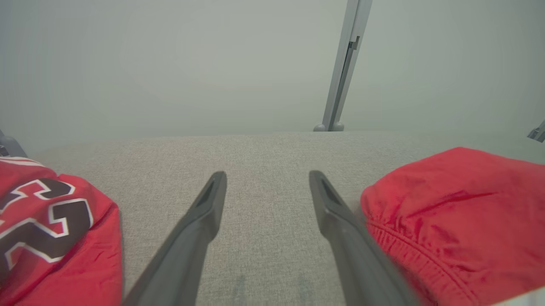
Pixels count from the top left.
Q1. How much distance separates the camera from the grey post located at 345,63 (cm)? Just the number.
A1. 61.3

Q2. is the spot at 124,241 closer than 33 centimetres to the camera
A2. Yes

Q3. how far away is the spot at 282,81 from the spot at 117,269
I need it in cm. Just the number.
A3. 56.8

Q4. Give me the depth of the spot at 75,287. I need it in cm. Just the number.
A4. 13.2

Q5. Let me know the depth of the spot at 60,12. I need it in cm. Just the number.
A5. 42.5

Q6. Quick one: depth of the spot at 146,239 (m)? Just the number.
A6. 0.188

